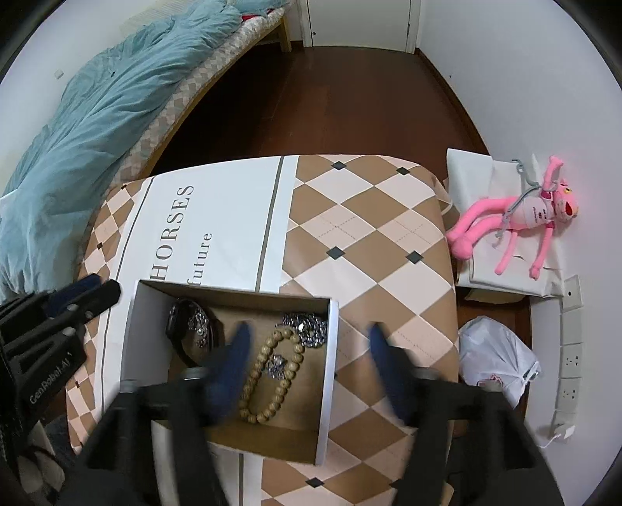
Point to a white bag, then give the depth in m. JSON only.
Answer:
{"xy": [494, 354], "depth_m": 0.434}

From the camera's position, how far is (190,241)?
264 millimetres

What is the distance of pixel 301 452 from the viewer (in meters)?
0.14

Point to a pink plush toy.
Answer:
(521, 217)

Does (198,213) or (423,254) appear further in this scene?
(198,213)

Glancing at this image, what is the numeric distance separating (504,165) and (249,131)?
1.03m

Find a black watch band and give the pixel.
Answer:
(175,331)

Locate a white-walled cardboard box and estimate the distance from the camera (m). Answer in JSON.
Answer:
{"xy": [329, 373], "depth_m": 0.137}

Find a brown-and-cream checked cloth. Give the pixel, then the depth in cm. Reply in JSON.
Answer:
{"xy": [369, 241], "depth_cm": 24.1}

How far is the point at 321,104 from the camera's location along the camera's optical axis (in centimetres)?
99.3

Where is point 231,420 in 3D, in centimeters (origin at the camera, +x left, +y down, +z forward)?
(7.3, 14.5, 18.2)

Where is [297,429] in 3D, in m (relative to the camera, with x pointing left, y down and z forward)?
(0.010, 0.151, 0.183)

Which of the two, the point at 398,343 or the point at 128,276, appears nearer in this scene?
the point at 398,343

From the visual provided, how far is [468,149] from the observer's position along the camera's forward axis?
839 millimetres

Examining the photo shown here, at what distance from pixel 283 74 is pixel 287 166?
1404 millimetres

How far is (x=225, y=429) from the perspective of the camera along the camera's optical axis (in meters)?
0.15

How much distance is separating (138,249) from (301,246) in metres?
0.23

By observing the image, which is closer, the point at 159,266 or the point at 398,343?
the point at 398,343

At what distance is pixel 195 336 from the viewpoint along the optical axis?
0.22m

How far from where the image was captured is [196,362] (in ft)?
0.69

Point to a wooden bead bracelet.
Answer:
(271,373)

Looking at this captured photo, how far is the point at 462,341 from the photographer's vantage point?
52.5 cm

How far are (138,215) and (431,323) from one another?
409mm
